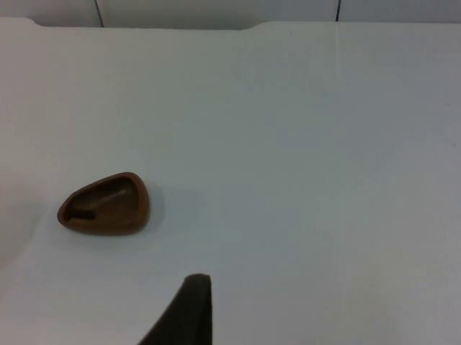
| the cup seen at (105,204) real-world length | 3.6 inches. |
